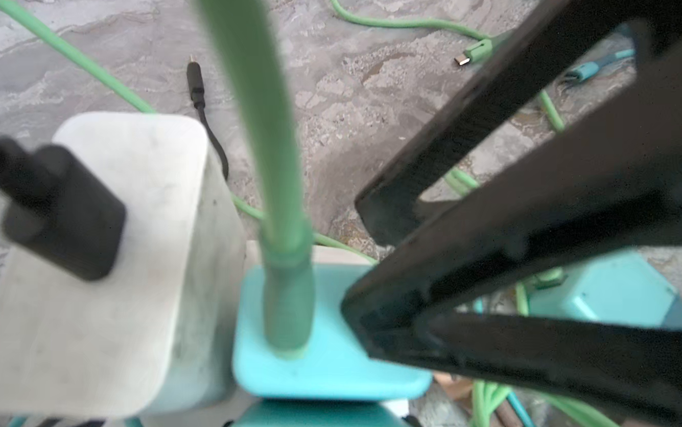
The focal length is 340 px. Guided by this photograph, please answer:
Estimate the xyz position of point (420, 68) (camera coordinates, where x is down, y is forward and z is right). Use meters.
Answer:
(-0.079, 0.212, 0.046)

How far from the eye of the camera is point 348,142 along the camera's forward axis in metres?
0.184

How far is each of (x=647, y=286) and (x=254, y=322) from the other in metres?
0.149

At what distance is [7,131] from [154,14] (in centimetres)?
10.1

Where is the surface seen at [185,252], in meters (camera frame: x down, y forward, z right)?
(0.007, 0.060, -0.028)

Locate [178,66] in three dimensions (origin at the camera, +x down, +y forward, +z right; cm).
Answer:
(-7.6, 19.3, -9.2)

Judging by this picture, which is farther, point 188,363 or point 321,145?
point 321,145

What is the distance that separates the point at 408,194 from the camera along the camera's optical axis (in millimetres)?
83

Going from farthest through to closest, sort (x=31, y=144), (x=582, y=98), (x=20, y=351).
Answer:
(x=582, y=98)
(x=31, y=144)
(x=20, y=351)

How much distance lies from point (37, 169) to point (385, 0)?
23.7 cm

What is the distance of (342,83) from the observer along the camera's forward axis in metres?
0.201

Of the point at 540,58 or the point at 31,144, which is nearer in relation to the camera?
the point at 540,58

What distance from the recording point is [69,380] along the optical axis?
0.049m

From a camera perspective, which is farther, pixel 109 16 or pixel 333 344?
pixel 109 16

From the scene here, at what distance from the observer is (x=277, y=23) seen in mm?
216

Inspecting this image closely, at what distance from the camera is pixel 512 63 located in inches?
2.60

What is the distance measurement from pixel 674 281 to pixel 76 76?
1.041 ft

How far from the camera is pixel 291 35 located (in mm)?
212

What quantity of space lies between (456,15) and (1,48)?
268 mm

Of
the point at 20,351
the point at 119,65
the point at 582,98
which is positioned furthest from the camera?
the point at 582,98

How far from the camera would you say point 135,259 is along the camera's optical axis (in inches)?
2.28

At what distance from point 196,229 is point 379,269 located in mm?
35

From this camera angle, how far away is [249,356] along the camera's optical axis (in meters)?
0.063
